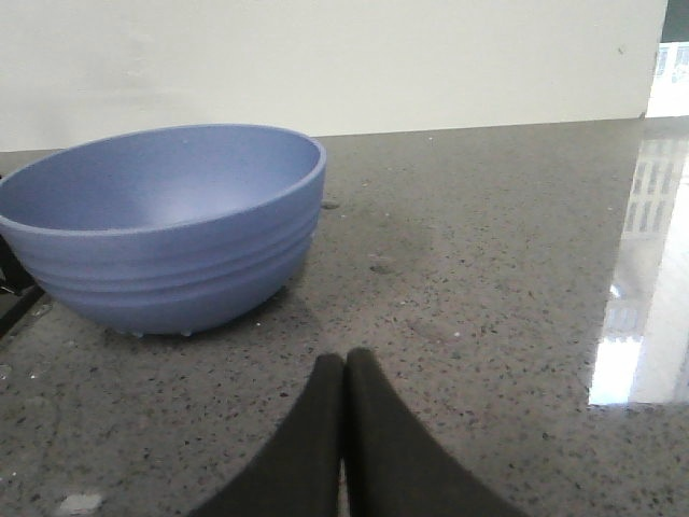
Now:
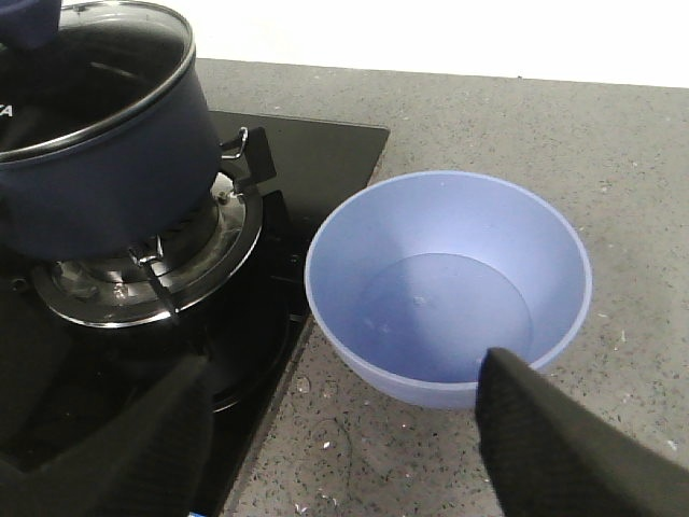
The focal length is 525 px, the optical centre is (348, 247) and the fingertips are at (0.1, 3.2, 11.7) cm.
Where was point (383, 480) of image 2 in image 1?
[102, 438]
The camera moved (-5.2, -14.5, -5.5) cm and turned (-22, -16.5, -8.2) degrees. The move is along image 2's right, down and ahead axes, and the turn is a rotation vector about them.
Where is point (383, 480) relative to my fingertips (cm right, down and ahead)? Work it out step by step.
Match in image 1: (102, 438)
Lens distortion: small
Corrected for the turn = (102, 438) rotated by (22, 16.5, 8.2) degrees = (269, 199)
Shift in y = 199 - 480 = -281 px
Pixels from centre = 199 - 247 = -48 px
Depth = (focal length * move down - pixels from centre * move ahead) / shift = (525 * (-14.5) - (-48) * (-5.5)) / (-281) = (-7612.5 - 264) / (-281) = -7876.5 / (-281) = 28.0 cm
Right of the camera = (x - centre x) * depth / focal length = (383 - 348) * 28.0 / 525 = 1.9 cm
Down from the camera = (y - centre y) * depth / focal length = (480 - 247) * 28.0 / 525 = 12.4 cm
From the fingertips = (right, down, depth) - fingertips = (1.9, 12.4, 28.0) - (0.1, 3.2, 11.7) = (1.8, 9.2, 16.3) cm
Between the fingers? no
